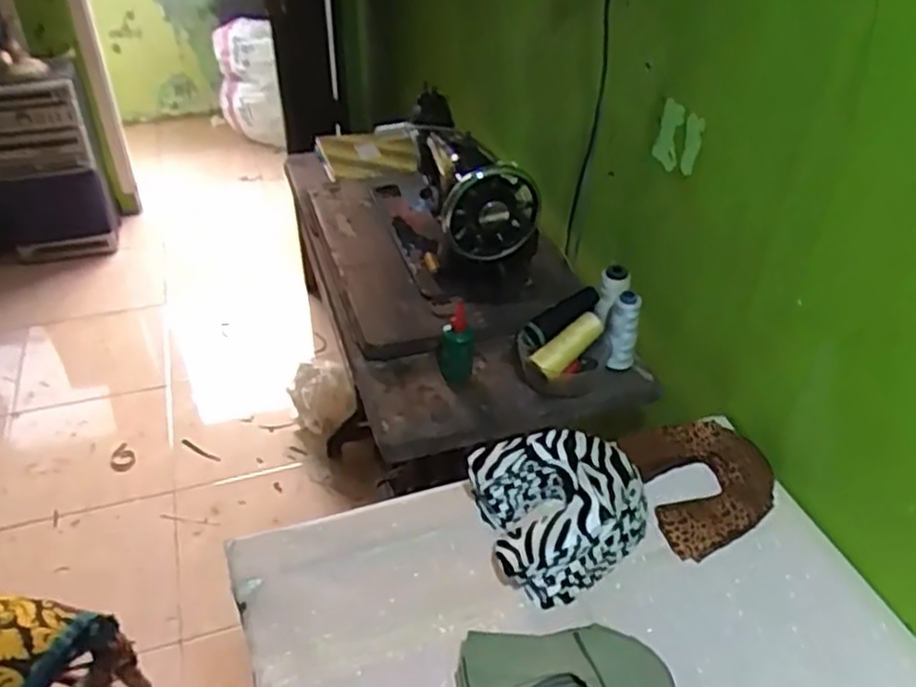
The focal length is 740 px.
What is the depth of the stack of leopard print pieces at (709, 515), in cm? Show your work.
Edges: (635, 431), (699, 561)
Actual span ≈ 16.5 cm
Apparent span = √((699 - 635)² + (561 - 431)²) = 145 px
Distance from the camera = focal length × actual span / apparent span = 740 × 16.5 / 145 = 84.2 cm
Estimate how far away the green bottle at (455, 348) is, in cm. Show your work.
Edges: (457, 301), (457, 386)
Actual span ≈ 11.4 cm
Apparent span = 386 - 301 = 85 px
Distance from the camera = focal length × actual span / apparent span = 740 × 11.4 / 85 = 99.2 cm
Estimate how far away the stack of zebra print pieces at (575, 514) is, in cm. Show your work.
Edges: (512, 436), (571, 602)
Actual span ≈ 18.9 cm
Apparent span = √((571 - 512)² + (602 - 436)²) = 176 px
Distance from the camera = focal length × actual span / apparent span = 740 × 18.9 / 176 = 79.5 cm
